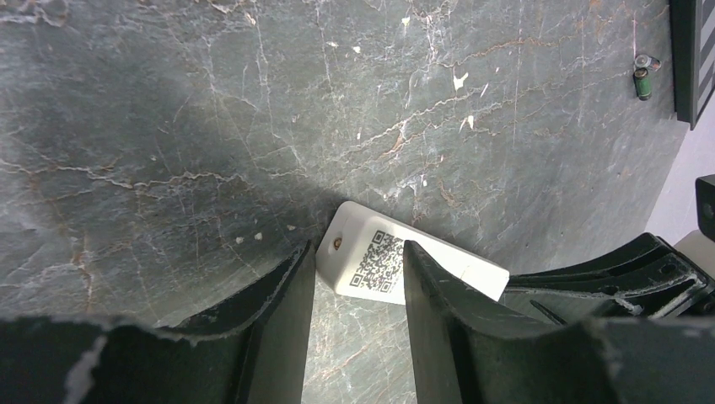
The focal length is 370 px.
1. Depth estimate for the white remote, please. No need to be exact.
142 millimetres
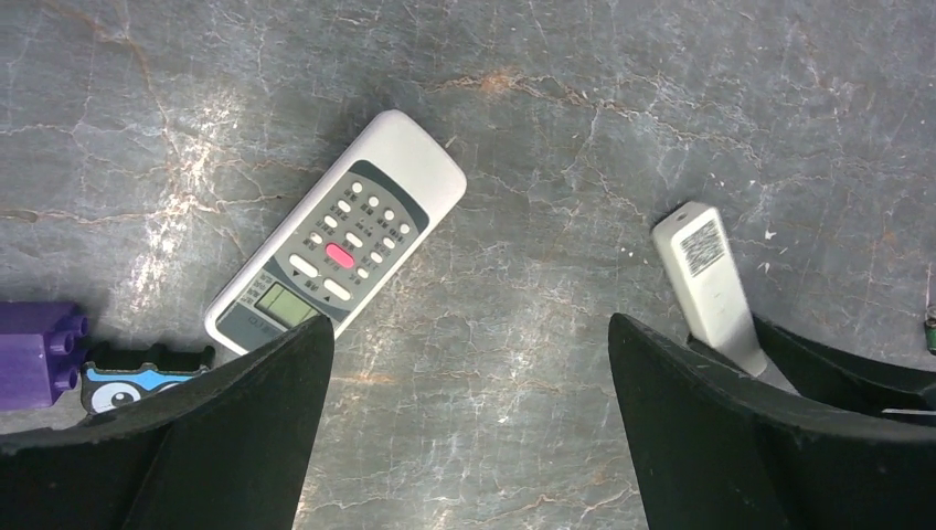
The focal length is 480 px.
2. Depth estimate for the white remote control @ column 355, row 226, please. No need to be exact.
217 millimetres
